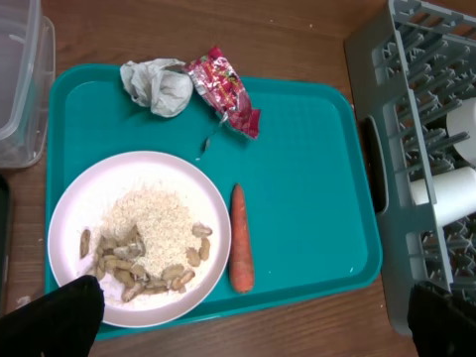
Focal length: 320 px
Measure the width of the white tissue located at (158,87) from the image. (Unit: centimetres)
Approx. 7.6 cm
